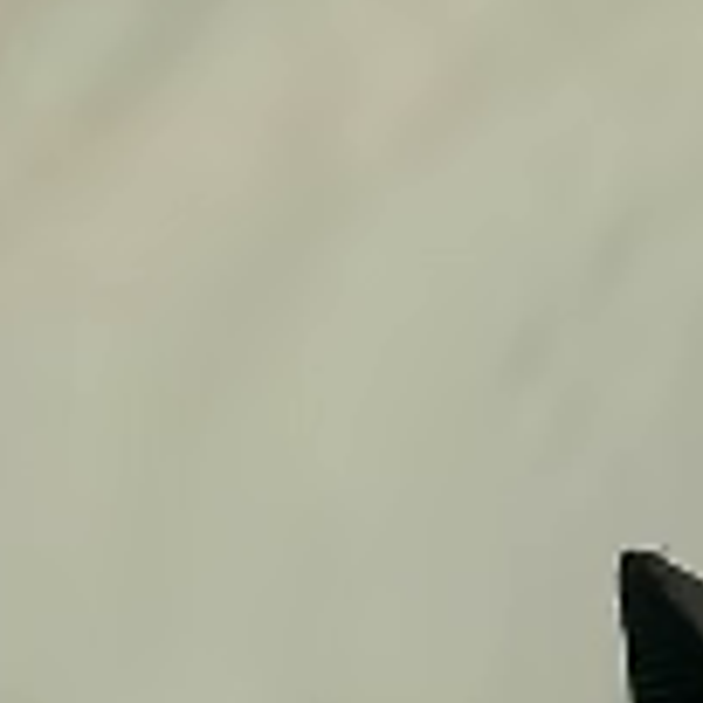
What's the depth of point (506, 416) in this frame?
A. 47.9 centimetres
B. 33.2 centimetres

B

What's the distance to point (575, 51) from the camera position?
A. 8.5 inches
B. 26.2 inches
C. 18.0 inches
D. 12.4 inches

D

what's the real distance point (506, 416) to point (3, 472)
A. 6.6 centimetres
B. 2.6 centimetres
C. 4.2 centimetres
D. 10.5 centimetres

D

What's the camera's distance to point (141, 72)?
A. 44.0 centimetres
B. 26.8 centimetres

B

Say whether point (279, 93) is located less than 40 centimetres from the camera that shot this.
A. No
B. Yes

B

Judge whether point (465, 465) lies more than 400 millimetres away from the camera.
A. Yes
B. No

B

